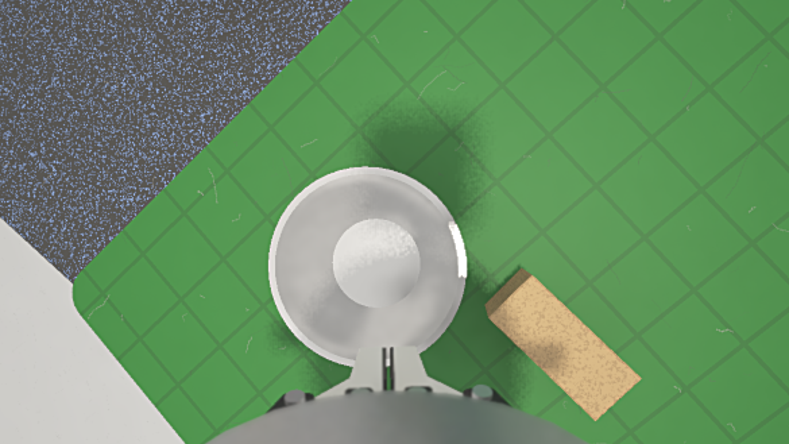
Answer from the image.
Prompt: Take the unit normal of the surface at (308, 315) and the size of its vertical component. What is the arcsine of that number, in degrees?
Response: 30

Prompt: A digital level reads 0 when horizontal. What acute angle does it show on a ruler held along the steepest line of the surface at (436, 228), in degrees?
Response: 57

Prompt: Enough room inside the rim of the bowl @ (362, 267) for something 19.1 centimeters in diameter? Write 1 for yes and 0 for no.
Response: 0

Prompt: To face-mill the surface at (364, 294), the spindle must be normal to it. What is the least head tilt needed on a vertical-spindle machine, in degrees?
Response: 0

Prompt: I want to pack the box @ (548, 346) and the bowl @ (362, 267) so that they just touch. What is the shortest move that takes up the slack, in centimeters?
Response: 1.4

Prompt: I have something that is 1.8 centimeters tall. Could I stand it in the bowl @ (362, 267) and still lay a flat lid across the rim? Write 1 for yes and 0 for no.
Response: 1

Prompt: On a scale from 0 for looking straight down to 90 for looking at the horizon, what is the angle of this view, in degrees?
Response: 8

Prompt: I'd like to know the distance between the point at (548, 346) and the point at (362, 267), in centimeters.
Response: 10.1

